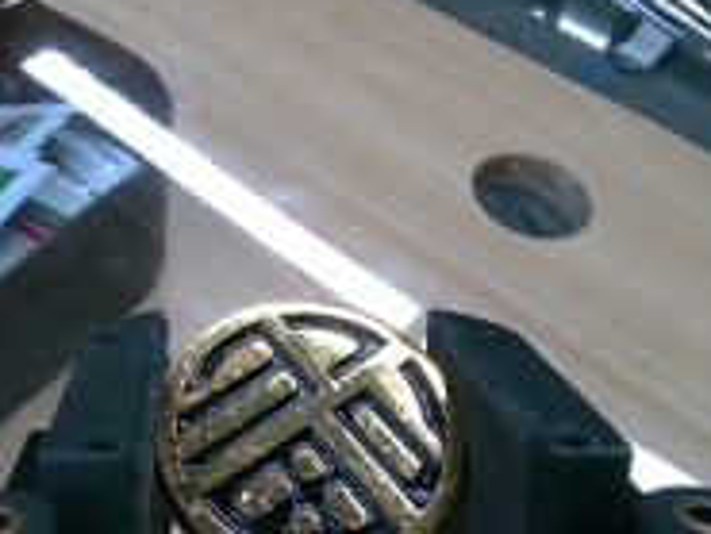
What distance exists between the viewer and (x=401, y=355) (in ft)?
0.312

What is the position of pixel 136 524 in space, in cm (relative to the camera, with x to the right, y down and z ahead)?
(-1.9, 2.2, 7.0)

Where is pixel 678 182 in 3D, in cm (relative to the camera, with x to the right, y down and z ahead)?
(13.6, -3.5, 38.5)

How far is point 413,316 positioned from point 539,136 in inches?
4.99

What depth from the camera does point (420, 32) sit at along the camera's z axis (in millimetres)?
428

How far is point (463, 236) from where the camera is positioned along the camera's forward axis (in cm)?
33.9

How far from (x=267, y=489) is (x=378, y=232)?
0.251m

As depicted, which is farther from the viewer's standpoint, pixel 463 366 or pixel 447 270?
pixel 447 270

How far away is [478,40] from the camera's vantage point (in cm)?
43.2

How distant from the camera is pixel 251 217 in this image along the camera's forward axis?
1.062ft

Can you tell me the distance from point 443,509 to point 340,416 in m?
0.014

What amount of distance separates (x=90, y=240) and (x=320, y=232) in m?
0.110

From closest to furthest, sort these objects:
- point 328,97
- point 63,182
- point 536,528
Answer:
point 536,528, point 63,182, point 328,97

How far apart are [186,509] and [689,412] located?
0.847 feet

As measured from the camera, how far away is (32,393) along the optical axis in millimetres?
251

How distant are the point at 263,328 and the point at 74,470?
0.105ft

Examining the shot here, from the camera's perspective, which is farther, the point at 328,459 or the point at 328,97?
the point at 328,97

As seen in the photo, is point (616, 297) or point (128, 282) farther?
point (616, 297)

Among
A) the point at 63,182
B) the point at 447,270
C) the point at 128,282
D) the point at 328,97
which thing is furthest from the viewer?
the point at 328,97

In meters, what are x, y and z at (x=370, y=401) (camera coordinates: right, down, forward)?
(0.001, 0.015, 0.091)

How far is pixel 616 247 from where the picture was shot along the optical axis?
1.152 ft

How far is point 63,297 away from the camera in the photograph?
23.7 centimetres

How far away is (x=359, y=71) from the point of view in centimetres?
39.8
